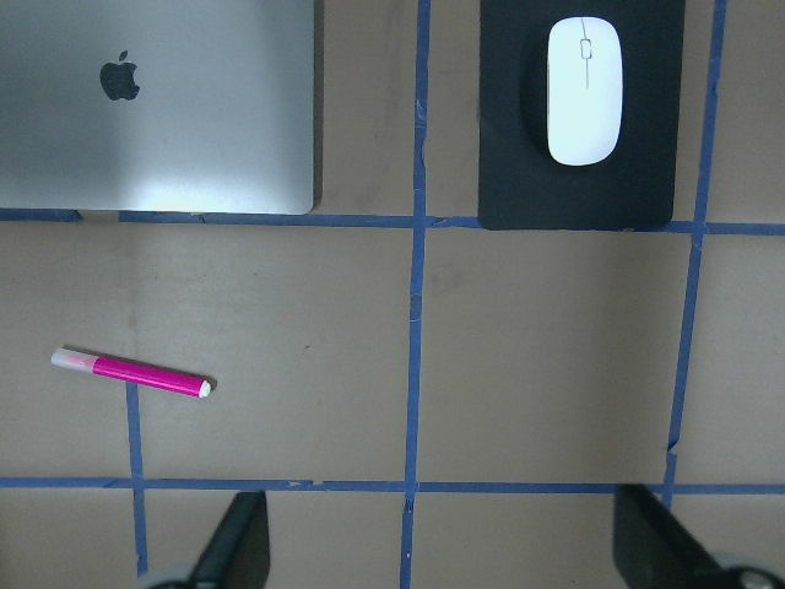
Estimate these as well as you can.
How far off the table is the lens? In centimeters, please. roughly 48.5 centimeters
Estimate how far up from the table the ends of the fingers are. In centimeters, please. roughly 33.7 centimeters
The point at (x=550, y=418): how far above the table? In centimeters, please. roughly 0.0 centimeters
